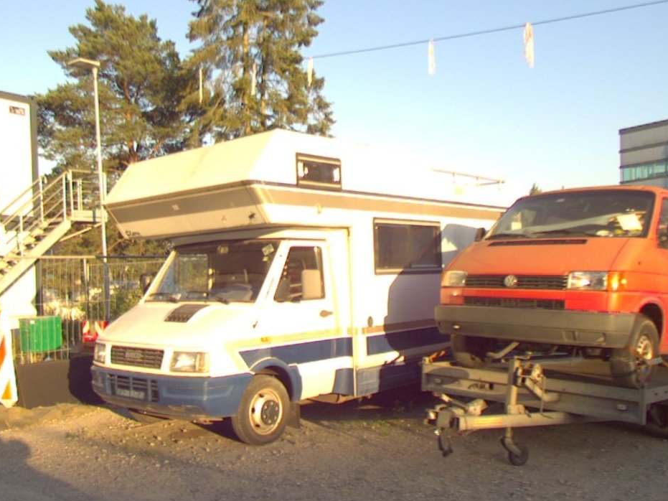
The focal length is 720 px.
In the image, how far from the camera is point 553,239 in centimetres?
685

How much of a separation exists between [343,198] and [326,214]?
0.32 m

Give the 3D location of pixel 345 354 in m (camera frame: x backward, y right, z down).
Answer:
(-7.66, 0.11, 1.07)

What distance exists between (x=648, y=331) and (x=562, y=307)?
2.52 feet

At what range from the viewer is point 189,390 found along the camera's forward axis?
6.20 m

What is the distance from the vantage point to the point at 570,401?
649 cm

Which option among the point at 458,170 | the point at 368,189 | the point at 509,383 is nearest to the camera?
the point at 509,383

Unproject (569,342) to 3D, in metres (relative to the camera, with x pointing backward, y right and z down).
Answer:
(-6.33, 1.97, 0.76)

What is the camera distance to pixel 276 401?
683 cm

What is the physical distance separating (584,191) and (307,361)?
10.4ft

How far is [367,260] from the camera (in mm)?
7719

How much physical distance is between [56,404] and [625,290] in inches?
250

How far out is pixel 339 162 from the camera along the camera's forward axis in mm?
7418

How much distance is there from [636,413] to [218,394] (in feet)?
11.3

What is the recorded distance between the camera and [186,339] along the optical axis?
640 centimetres

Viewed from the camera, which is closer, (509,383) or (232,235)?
(509,383)

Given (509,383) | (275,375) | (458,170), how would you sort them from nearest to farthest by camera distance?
(509,383), (275,375), (458,170)

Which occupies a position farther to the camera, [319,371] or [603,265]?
[319,371]

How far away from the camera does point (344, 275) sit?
7719mm

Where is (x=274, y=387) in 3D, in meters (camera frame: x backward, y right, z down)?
(-6.78, -0.58, 1.27)

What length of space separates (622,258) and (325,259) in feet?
9.49

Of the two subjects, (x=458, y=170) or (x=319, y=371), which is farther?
(x=458, y=170)

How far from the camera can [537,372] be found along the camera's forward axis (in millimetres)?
7262
